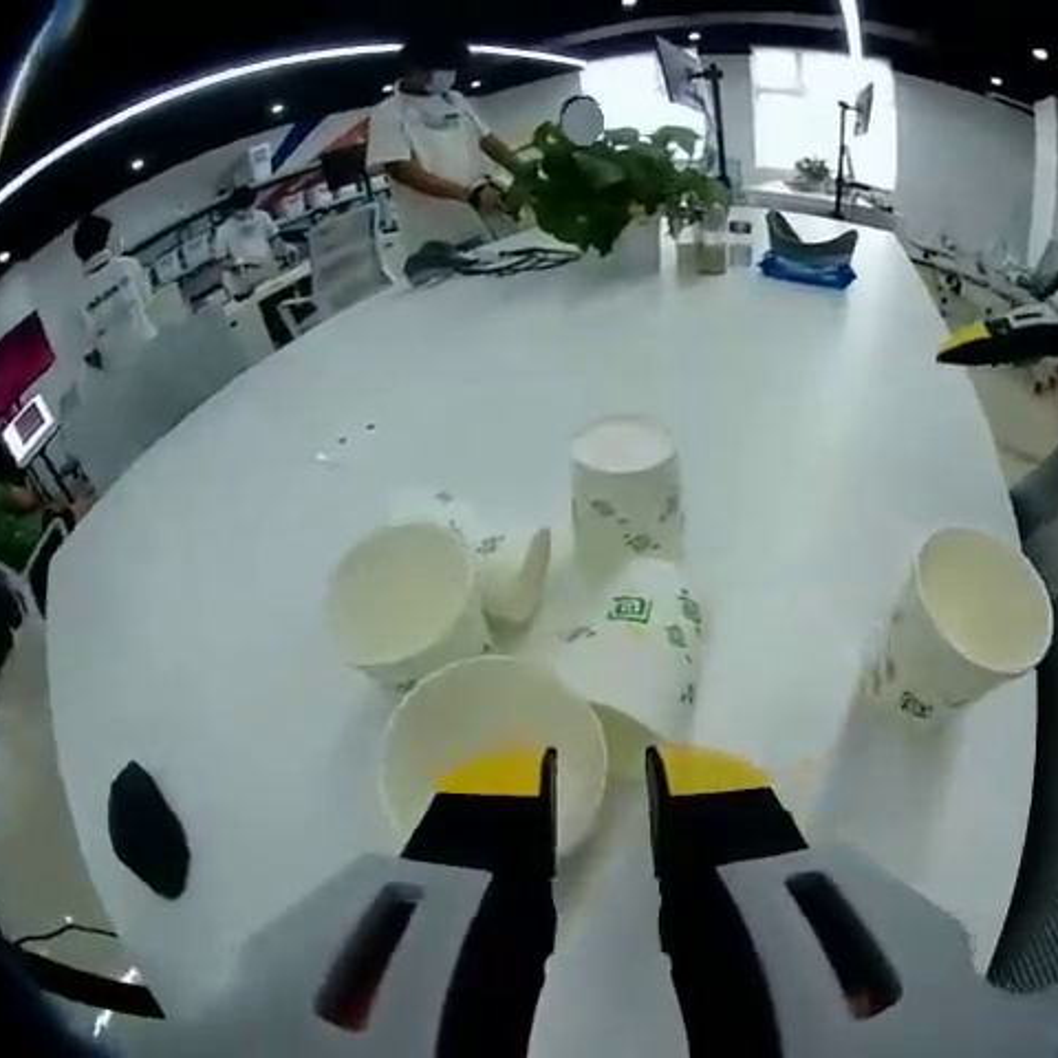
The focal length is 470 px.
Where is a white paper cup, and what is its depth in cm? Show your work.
Position in the image: (627, 505)
Edges: (573, 501), (680, 491)
Apparent size = √((680 − 573)² + (501 − 491)²) = 107 px
Real size ≈ 5.4 cm
Depth = focal length × real size ÷ apparent size = 470 × 5.4 ÷ 107 = 23.7 cm
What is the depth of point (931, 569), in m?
0.167
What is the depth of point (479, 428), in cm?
41.6
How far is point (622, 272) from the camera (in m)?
0.770
